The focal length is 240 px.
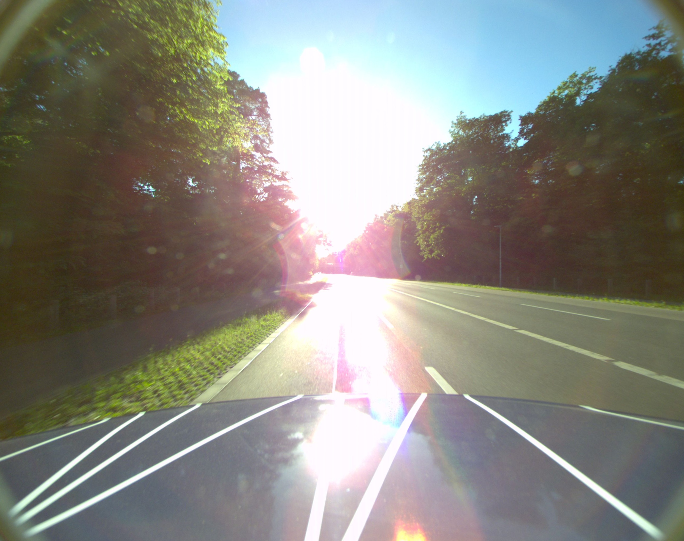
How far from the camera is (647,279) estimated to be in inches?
503

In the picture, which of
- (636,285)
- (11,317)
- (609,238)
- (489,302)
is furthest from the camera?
(609,238)

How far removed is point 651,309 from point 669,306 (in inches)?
90.0

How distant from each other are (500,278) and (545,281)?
5165mm

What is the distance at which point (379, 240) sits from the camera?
73.3m

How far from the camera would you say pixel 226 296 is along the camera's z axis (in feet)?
52.9

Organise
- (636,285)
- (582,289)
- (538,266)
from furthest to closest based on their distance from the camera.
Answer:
(538,266), (582,289), (636,285)

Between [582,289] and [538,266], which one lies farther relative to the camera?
[538,266]

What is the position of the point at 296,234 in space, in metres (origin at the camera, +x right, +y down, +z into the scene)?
(-10.03, -8.16, 51.07)

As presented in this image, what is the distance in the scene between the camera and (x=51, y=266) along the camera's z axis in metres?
6.54

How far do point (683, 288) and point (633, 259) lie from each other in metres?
2.36

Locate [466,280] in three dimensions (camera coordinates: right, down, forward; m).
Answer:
(15.43, 0.94, 30.17)

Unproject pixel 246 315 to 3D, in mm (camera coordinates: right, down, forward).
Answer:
(-3750, 1651, 9319)

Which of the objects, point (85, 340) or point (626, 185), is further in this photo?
point (626, 185)

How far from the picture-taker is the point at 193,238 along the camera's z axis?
14099mm

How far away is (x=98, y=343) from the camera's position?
19.5 ft

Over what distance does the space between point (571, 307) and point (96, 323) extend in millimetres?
16613

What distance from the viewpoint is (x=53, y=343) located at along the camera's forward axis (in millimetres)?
5966

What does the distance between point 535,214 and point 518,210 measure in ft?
17.2

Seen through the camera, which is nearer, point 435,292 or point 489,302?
point 489,302

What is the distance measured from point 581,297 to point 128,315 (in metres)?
20.8

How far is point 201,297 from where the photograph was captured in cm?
1461

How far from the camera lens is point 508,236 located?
70.5 feet
